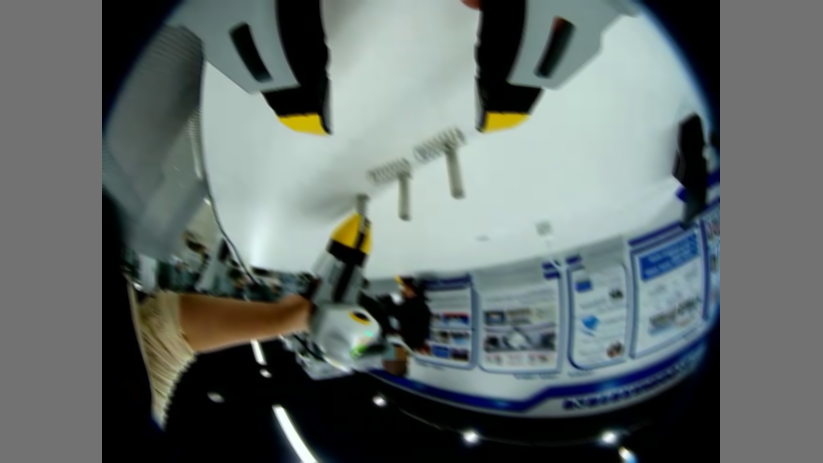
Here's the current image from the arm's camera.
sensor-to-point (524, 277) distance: 96 cm
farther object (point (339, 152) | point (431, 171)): point (431, 171)
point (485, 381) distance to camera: 174 cm
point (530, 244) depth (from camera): 61 cm
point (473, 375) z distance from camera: 187 cm
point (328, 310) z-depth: 22 cm
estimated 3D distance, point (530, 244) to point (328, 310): 65 cm
